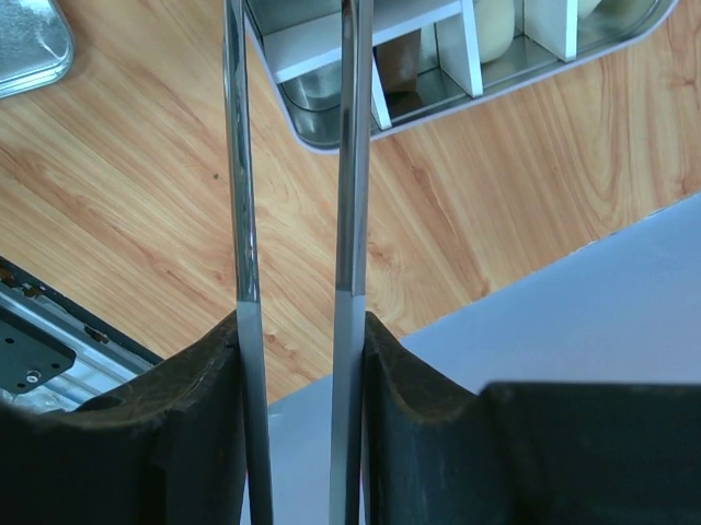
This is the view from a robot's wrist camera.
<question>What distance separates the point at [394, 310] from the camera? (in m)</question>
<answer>0.401 m</answer>
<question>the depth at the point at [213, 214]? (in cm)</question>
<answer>30.7 cm</answer>
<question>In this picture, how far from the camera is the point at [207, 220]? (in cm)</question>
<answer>30.8 cm</answer>
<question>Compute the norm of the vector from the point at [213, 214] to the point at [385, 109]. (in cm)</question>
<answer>14.2 cm</answer>
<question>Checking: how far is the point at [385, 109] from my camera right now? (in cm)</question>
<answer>22.4 cm</answer>
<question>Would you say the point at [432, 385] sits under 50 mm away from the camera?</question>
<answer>no</answer>
